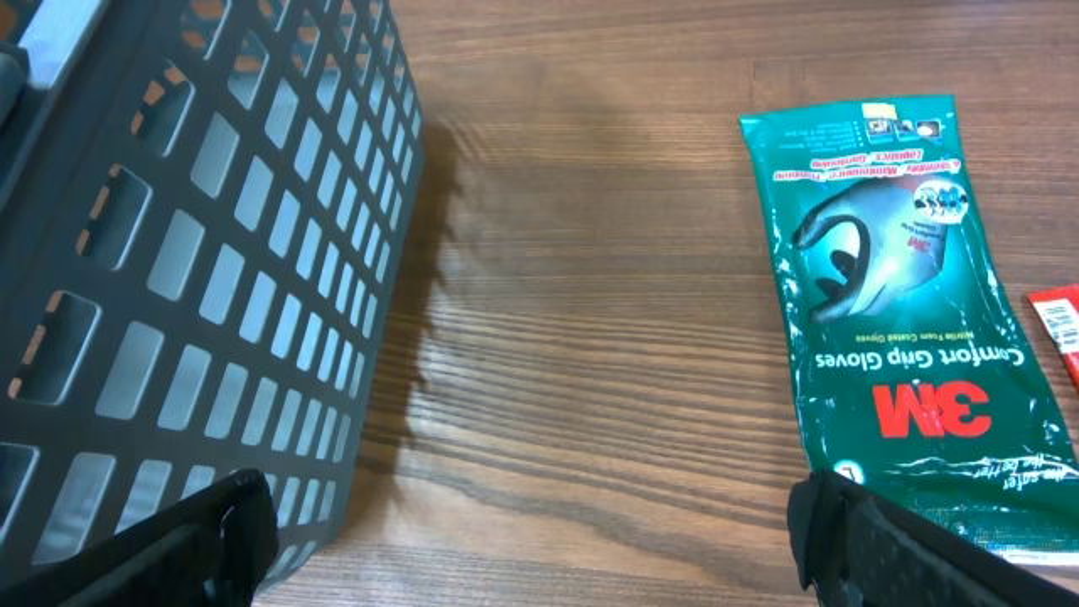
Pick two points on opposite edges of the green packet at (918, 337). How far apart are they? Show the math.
Actual span ≈ 13.1 cm
Endpoints: (792, 362), (1015, 319)
Span in the image = √((1015 - 792)² + (362 - 319)²) = 227 px
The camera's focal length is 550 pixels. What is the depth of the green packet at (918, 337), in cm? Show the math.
Depth = focal length · actual span / span in the image = 550 · 13.1 / 227 = 31.7 cm
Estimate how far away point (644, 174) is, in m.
0.401
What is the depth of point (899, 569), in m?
0.071
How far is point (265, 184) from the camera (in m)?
0.208
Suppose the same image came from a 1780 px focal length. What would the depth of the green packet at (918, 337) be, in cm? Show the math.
Depth = focal length · actual span / span in the image = 1780 · 13.1 / 227 = 102.7 cm
